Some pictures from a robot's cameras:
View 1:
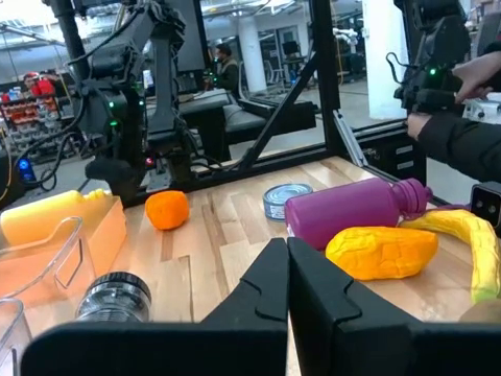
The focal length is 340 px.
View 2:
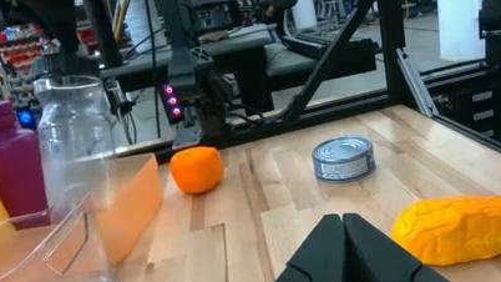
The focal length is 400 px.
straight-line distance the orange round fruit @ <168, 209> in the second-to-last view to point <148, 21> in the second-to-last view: 0.373m.
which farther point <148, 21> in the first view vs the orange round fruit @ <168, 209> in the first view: Point <148, 21> in the first view.
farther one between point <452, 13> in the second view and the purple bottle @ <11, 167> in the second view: Point <452, 13> in the second view.
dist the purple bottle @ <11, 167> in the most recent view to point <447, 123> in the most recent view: 0.617m.
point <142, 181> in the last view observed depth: 0.533m.
